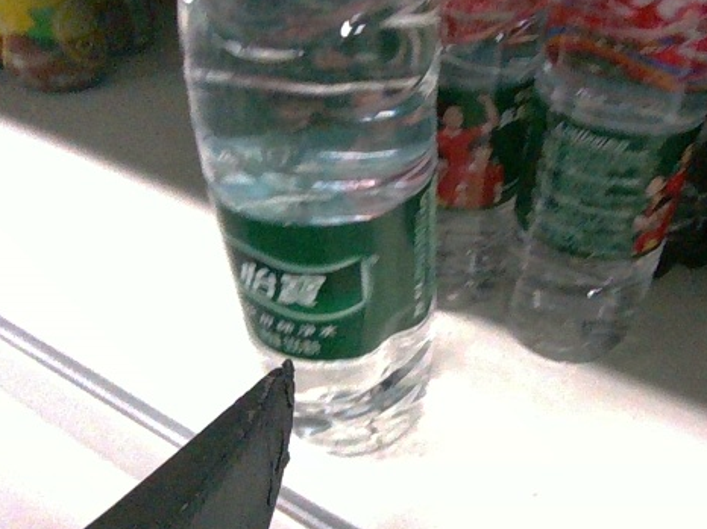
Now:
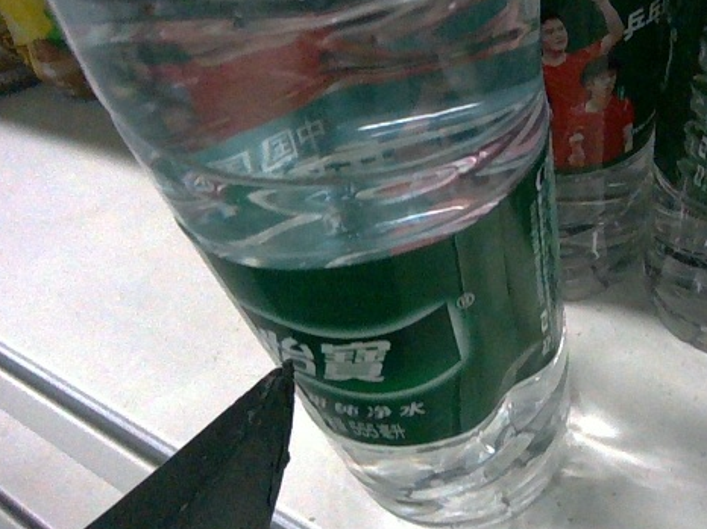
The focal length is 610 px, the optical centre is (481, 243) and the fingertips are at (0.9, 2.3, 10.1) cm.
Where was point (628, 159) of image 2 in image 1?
[496, 208]
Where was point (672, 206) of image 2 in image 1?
[523, 243]
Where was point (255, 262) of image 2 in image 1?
[249, 214]
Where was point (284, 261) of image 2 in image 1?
[265, 216]
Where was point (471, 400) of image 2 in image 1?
[366, 330]
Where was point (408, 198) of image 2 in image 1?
[346, 195]
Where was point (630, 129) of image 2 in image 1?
[499, 187]
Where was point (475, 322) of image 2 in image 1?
[376, 276]
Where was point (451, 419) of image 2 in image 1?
[351, 341]
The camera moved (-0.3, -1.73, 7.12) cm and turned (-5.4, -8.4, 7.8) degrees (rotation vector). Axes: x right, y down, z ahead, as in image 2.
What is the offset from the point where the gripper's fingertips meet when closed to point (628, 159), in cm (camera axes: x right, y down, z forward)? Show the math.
In image 1: (496, 208)
Lens distortion: small
With the camera's turn undone = (496, 208) rotated by (5.4, 8.4, -7.8) degrees = (578, 141)
Shift in x = 578 - 628 = -50 px
Pixels from centre = 578 - 481 = 97 px
Depth = (focal length × move right - pixels from centre × move ahead) / shift = (610 × (-0.3) - 97 × 7.12) / (-50) = (-183 - 690.64) / (-50) = -873.64 / (-50) = 17.5 cm
Right of the camera = (x - centre x) × depth / focal length = (628 - 481) × 17.5 / 610 = 4.2 cm
Down from the camera = (y - centre y) × depth / focal length = (159 - 243) × 17.5 / 610 = -2.4 cm
From the fingertips = (right, down, depth) - fingertips = (4.2, -2.4, 17.5) - (0.9, 2.3, 10.1) = (3.3, -4.7, 7.4) cm
If I closed now, would that point be between the fingertips? no
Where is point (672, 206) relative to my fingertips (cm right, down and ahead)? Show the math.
In image 1: (523, 243)
Lens distortion: small
With the camera's turn undone = (523, 243) rotated by (5.4, 8.4, -7.8) degrees = (610, 173)
Shift in x = 610 - 672 = -62 px
Pixels from centre = 610 - 481 = 129 px
Depth = (focal length × move right - pixels from centre × move ahead) / shift = (610 × (-0.3) - 129 × 7.12) / (-62) = (-183 - 918.48) / (-62) = -1101.48 / (-62) = 17.8 cm
Right of the camera = (x - centre x) × depth / focal length = (672 - 481) × 17.8 / 610 = 5.6 cm
Down from the camera = (y - centre y) × depth / focal length = (206 - 243) × 17.8 / 610 = -1.1 cm
From the fingertips = (right, down, depth) - fingertips = (5.6, -1.1, 17.8) - (0.9, 2.3, 10.1) = (4.7, -3.4, 7.7) cm
If I closed now, would that point be between the fingertips? no
